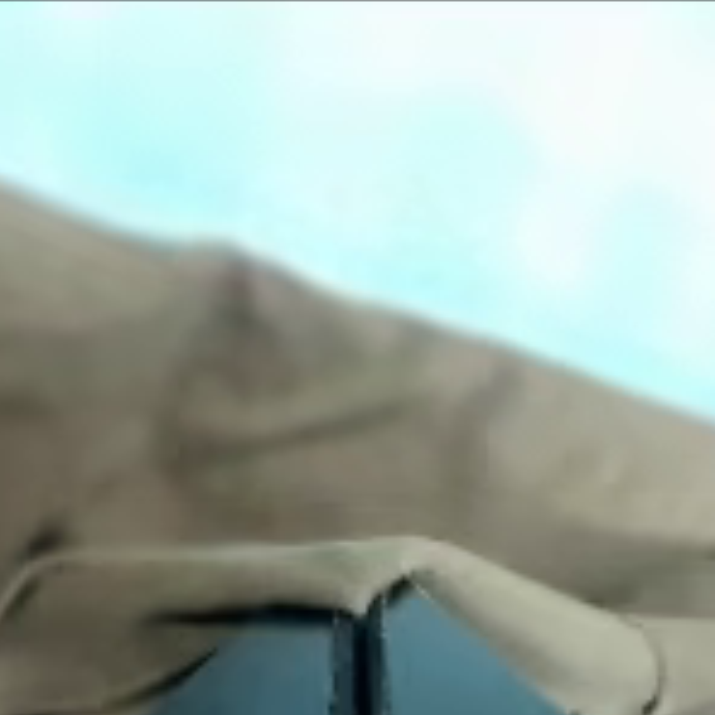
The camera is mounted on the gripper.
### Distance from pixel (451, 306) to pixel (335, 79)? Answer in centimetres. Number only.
6.2

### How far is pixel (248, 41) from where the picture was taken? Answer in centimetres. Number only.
22.3

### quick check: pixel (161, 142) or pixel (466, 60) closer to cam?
pixel (161, 142)

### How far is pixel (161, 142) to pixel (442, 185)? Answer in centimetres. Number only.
7.2

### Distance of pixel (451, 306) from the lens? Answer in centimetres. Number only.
27.2

